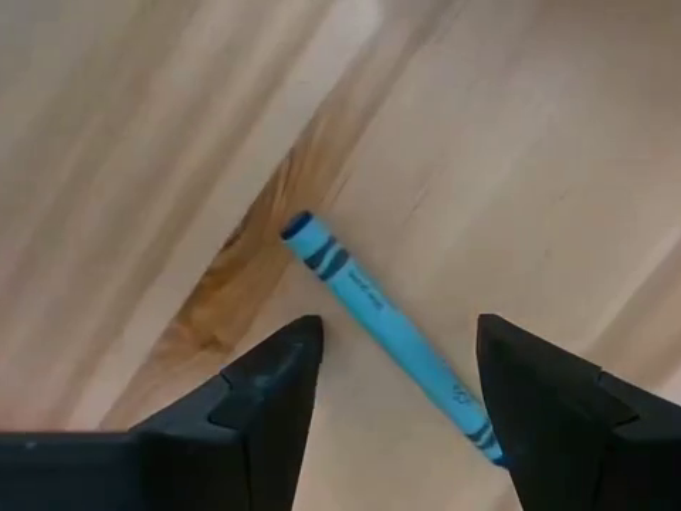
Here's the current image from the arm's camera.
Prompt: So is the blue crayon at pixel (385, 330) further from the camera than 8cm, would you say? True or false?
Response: true

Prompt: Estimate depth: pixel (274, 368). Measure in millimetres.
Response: Somewhere near 76mm.

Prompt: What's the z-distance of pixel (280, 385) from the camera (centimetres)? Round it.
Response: Looks like 7cm.

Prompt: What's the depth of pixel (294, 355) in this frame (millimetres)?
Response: The camera is 81mm from pixel (294, 355).

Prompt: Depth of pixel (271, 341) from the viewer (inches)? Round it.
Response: Looks like 3in.

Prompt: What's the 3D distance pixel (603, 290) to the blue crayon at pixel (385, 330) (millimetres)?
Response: That's roughly 61mm.

